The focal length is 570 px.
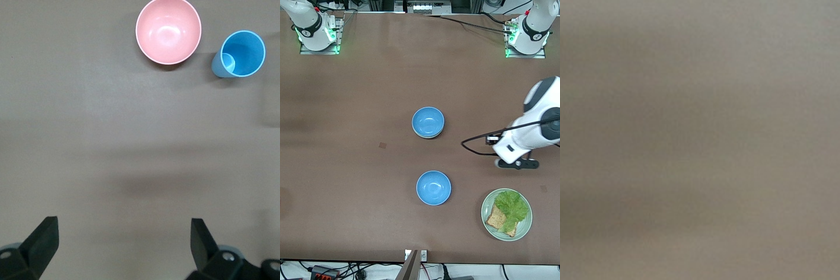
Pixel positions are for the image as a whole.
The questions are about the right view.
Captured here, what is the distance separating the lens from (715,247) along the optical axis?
0.365 m

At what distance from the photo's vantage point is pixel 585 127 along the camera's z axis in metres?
0.341

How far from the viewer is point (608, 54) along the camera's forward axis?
1.083 ft

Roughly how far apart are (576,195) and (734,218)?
10.0 centimetres

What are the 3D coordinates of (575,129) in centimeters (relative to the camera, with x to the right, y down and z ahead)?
(-7.4, -0.6, 34.1)

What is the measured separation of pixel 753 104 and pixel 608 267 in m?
0.140

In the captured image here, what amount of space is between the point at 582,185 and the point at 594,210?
0.058 feet

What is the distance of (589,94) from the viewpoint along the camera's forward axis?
1.100 feet

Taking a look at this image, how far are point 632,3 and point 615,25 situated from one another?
0.050 ft

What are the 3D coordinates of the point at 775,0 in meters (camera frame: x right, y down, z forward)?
(0.043, -0.080, 0.326)

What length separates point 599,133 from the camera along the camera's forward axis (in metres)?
0.342

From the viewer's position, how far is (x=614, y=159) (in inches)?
13.65

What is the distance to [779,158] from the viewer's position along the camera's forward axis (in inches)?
13.81

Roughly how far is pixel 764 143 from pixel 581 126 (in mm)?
112

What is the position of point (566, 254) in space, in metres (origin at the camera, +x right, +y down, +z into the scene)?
(-0.085, 0.073, 0.362)

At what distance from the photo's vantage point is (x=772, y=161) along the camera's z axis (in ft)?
1.153

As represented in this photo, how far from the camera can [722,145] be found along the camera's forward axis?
1.138 ft

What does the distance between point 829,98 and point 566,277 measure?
0.202 metres
